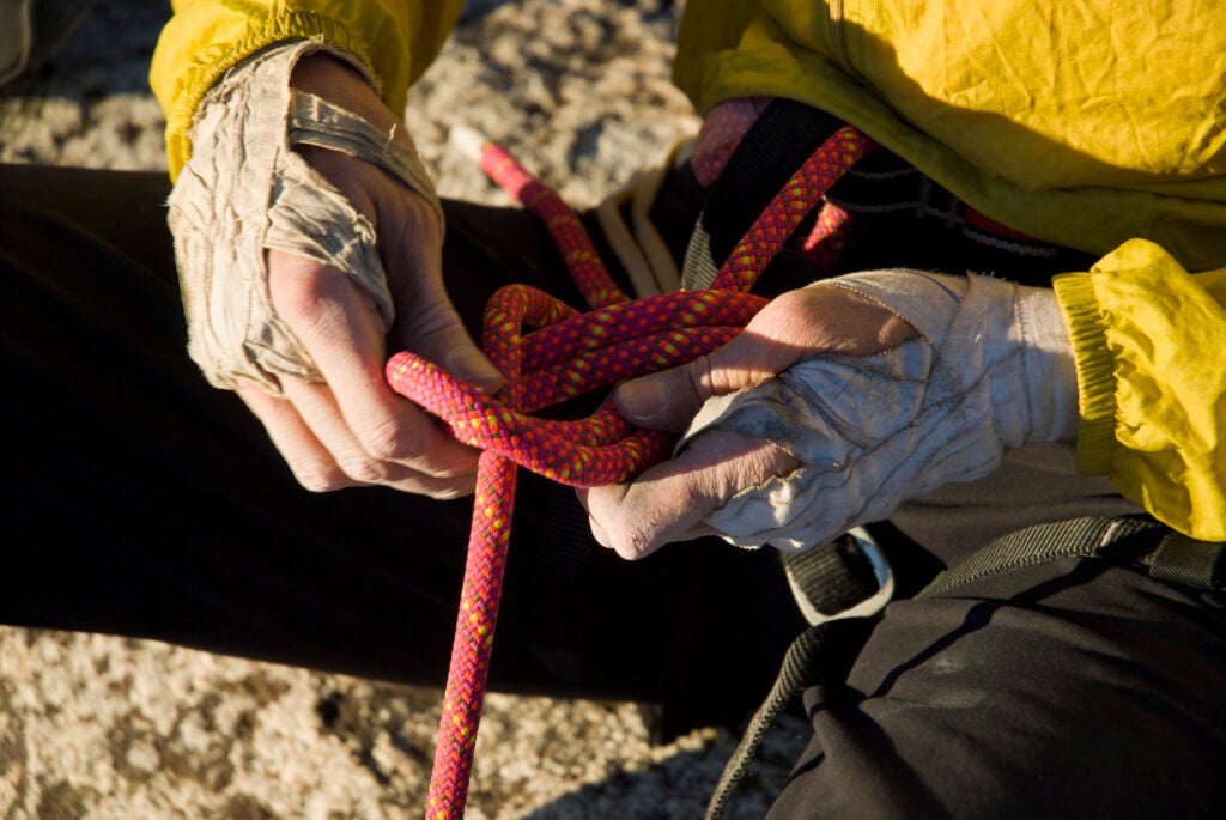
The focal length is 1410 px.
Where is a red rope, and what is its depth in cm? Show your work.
Position in the image: (563, 377)
Edge pixels: (430, 819), (848, 127)
Apparent size = √((848 - 430)² + (819 - 127)²) = 808 px
Physical size ≈ 19.5 cm
Depth = focal length × physical size / apparent size = 1410 × 19.5 / 808 = 34.0 cm
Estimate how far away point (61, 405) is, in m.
0.37
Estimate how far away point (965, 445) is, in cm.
34.4
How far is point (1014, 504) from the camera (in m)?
0.38
